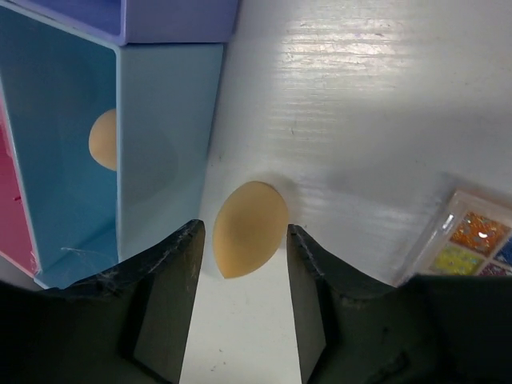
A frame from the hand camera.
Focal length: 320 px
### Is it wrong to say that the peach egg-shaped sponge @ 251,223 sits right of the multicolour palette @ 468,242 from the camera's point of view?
Yes.

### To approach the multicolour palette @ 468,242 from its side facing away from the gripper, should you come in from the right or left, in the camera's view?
Right.

